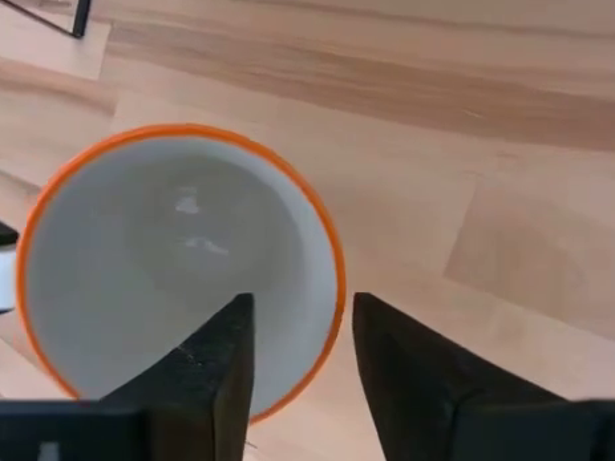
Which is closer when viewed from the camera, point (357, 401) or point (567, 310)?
point (567, 310)

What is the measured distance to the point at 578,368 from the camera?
18.9 cm

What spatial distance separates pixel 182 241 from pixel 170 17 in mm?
207

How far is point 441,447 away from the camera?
0.213ft

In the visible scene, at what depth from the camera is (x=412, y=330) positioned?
0.278ft

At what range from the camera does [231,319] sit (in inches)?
3.42

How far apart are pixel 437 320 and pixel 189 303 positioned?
12.2 centimetres

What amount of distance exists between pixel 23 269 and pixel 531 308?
19.7 cm

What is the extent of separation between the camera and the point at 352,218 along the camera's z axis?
0.23m

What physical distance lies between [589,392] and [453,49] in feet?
0.54

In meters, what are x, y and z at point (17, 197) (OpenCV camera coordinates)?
(-0.247, -0.029, 0.343)

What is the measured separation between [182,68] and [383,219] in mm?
166

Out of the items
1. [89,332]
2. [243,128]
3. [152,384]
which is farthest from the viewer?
[243,128]

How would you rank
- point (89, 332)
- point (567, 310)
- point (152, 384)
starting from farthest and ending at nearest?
point (567, 310)
point (89, 332)
point (152, 384)

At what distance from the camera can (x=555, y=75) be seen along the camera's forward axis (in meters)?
0.20

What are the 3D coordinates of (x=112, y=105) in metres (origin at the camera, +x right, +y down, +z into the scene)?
(-0.143, -0.091, 0.301)

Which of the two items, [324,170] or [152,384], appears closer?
[152,384]

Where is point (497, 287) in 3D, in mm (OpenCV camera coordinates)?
(85, 26, 202)

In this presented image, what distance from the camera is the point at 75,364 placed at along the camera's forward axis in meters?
0.12

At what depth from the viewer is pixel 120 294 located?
0.445 feet

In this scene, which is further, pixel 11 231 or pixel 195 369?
pixel 11 231

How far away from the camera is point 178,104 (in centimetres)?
27.7

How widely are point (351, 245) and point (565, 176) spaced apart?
0.10 metres
